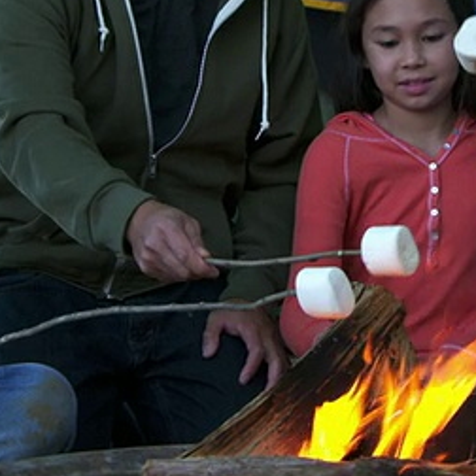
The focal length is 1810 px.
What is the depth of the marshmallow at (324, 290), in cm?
277.7
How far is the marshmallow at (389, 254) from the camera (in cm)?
277.1
